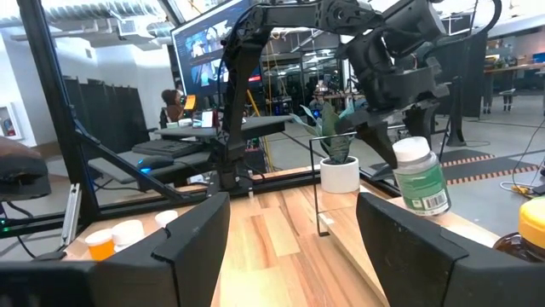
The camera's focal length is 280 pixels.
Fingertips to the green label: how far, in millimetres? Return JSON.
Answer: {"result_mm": 374}
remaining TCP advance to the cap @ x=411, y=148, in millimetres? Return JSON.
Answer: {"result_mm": 293}
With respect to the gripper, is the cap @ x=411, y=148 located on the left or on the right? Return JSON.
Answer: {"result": "right"}
